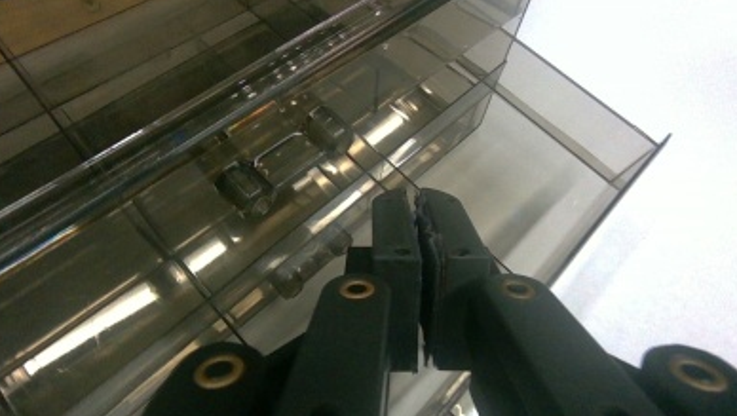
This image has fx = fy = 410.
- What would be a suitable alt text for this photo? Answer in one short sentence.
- A dark robotic gripper points toward a transparent, smoky plastic structure.
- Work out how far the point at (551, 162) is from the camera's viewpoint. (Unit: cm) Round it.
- 21 cm
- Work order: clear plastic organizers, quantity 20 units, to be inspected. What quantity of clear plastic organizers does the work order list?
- The work order lists 20 units.
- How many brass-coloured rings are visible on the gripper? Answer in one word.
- Four
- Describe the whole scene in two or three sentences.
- A dark gripper with brass-coloured rings at its joints reaches in from the bottom of the view. Beyond it is a see-through, smoky plastic structure with straight edges, dividing lines and bright reflections. A plain white area fills the right side, and some brown shows at the top left.
